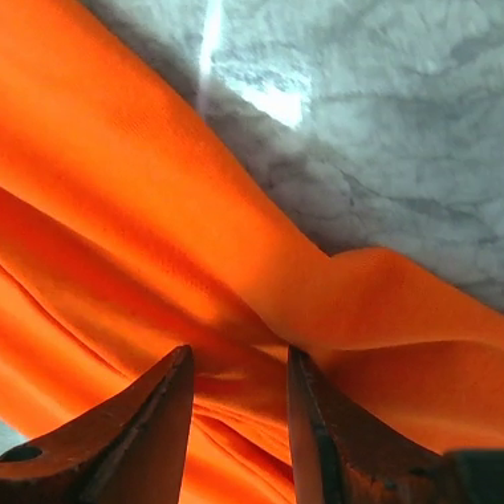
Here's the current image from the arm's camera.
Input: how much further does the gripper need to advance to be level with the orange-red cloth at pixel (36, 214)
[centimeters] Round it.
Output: 4
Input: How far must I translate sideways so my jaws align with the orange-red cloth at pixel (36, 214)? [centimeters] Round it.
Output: left 6
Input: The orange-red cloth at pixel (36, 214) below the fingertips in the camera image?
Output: no
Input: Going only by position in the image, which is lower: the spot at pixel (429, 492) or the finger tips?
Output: the spot at pixel (429, 492)
